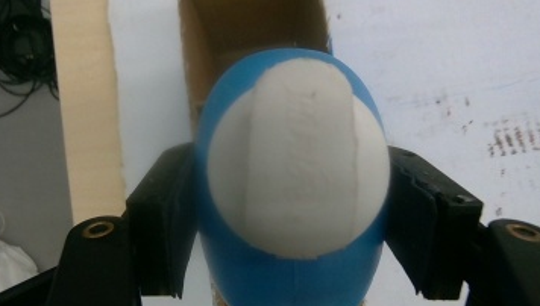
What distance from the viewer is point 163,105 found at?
39.1cm

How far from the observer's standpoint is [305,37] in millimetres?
305

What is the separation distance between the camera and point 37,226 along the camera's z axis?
104.8 cm

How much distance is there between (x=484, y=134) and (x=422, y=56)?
0.362 ft

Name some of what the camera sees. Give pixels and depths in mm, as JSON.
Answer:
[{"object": "open blue cardboard box", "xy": [251, 20], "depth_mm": 321}]

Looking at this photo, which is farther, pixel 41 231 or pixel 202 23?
pixel 41 231

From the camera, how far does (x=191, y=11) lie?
0.264 m

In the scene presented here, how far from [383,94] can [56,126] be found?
1.089m

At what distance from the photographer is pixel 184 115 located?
38.9 cm

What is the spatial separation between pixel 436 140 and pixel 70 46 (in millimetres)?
460

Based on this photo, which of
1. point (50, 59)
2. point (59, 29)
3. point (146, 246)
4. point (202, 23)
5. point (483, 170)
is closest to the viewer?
point (146, 246)

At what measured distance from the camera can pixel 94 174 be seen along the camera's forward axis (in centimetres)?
39.8

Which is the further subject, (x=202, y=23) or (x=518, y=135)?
(x=518, y=135)

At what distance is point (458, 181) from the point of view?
0.373 meters

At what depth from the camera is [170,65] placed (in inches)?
15.52

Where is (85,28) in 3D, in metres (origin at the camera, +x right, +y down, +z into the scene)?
(-0.236, -0.160, 0.410)

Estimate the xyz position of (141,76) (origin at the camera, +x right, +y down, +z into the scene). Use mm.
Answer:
(-157, -93, 395)

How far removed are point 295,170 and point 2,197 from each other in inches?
53.37
